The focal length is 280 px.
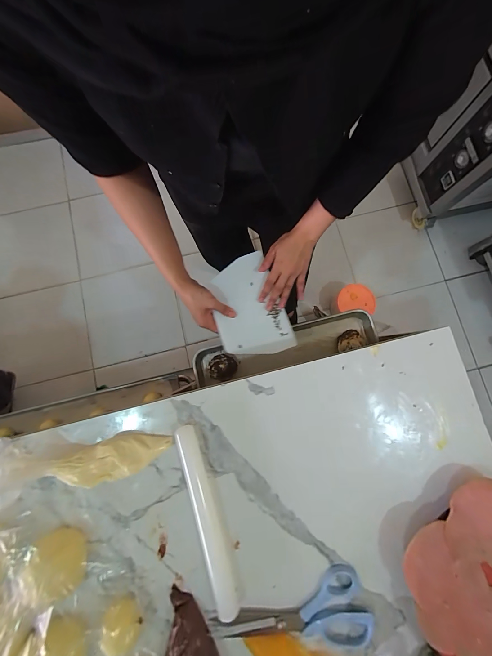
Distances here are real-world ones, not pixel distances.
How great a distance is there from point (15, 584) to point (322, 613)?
0.360m

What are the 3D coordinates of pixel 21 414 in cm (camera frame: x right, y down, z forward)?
(-45.4, 17.1, 62.3)

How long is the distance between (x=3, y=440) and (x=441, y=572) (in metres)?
0.561

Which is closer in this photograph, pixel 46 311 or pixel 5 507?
pixel 5 507

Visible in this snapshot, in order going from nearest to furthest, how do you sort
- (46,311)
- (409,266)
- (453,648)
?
(453,648) < (409,266) < (46,311)

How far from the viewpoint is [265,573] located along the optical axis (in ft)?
1.291

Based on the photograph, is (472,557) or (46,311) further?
(46,311)

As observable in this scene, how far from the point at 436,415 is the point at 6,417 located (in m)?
0.799

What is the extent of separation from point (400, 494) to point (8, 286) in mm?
1715

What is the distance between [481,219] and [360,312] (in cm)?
122.8

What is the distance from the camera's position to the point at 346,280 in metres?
1.256

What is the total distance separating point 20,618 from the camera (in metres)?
0.353

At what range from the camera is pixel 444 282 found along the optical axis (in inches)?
48.93

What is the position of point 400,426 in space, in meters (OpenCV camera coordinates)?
(0.220, 0.135, 0.399)

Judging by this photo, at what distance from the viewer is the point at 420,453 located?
0.393m

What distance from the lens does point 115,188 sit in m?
0.401

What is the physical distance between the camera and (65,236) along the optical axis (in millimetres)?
1481

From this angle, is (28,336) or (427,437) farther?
(28,336)

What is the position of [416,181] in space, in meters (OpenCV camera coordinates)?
(0.740, -0.636, 1.114)

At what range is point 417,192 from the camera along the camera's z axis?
3.680ft

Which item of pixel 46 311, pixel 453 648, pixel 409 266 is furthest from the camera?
pixel 46 311

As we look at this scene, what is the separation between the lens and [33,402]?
1.294 meters

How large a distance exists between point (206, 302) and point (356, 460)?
329 millimetres
